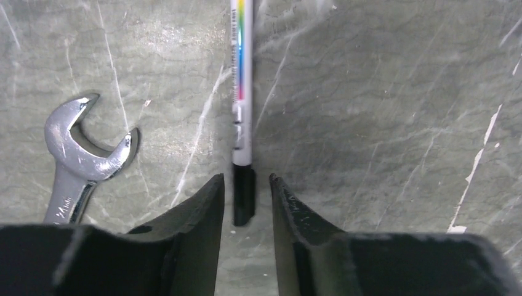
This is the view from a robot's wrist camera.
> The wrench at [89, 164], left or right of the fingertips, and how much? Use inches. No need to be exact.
left 4
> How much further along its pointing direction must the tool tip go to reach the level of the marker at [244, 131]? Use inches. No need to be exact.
1
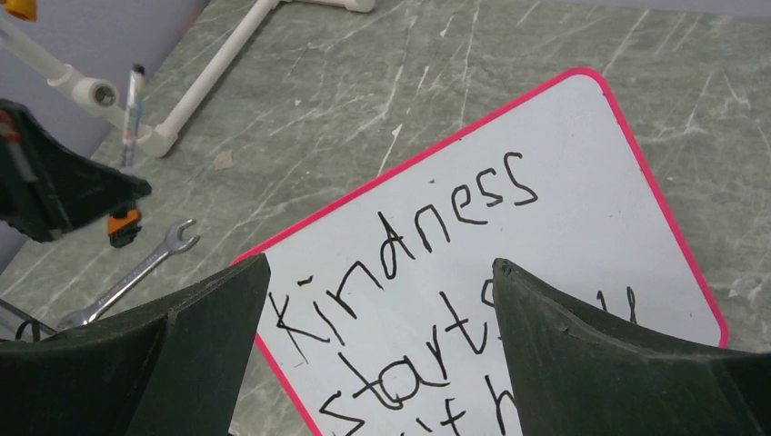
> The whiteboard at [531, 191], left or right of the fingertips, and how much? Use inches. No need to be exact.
right 5
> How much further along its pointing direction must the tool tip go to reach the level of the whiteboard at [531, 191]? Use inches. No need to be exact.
5
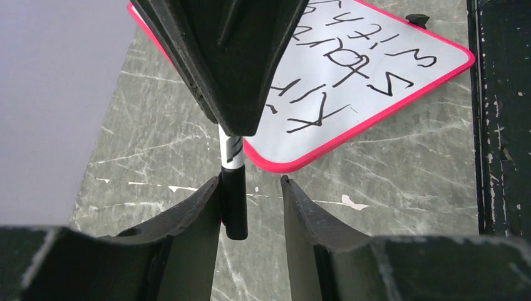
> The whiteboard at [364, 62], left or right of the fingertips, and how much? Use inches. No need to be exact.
right 4
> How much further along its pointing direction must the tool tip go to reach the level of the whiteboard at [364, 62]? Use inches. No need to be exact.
7
